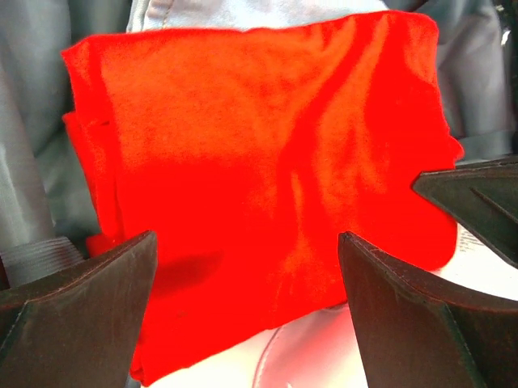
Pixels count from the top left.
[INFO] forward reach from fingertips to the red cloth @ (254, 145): 0.07 m
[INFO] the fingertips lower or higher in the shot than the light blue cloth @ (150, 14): lower
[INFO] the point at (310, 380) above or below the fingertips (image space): below
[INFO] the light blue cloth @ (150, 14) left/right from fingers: 0.06 m to the left
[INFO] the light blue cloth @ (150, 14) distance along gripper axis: 0.11 m
